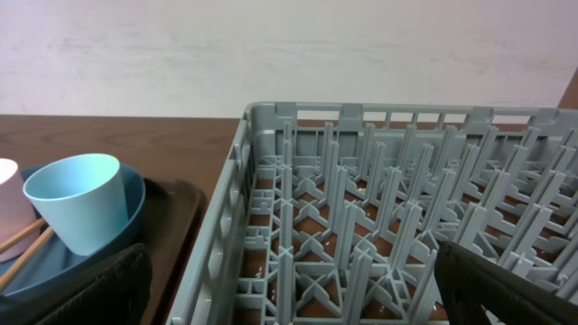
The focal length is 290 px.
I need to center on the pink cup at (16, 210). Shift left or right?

left

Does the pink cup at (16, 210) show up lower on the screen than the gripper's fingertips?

no

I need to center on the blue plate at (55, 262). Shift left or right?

left

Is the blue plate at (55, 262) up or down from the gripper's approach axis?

down

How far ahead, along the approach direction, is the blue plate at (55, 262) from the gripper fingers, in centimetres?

14.6 centimetres

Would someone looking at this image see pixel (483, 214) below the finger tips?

no

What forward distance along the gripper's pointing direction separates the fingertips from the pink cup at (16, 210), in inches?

6.2 inches

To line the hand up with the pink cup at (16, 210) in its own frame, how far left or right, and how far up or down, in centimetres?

25.6 centimetres to the left, 8.6 centimetres down

